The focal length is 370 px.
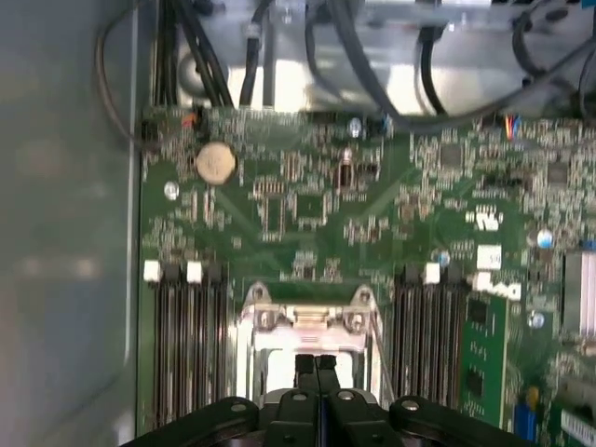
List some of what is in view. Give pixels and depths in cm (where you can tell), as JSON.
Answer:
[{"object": "silver cpu cover", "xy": [307, 317], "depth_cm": 18.8}, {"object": "thin wire locking lever", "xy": [383, 360]}, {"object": "coin battery", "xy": [215, 162], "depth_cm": 18.7}]

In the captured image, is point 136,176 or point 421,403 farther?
point 136,176

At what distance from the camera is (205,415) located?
101mm

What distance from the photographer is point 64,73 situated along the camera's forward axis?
12.8 cm

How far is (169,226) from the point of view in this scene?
192mm

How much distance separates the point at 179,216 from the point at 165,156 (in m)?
0.03

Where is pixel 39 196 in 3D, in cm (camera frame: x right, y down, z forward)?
(-8.2, -1.0, 11.6)

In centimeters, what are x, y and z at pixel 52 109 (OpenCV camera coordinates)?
(-8.1, -3.9, 12.1)

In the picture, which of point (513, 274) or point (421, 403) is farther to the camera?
point (513, 274)

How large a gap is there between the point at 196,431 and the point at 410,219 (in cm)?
14.4

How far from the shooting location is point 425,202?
195 mm

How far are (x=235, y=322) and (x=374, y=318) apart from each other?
0.07 meters

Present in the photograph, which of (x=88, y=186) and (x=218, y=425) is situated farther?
(x=88, y=186)

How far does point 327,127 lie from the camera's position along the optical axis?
7.60 inches

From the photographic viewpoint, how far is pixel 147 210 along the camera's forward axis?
0.19 metres

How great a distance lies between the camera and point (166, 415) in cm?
19.2

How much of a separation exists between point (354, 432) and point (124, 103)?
0.17 meters

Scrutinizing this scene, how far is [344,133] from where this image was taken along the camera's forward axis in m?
0.19
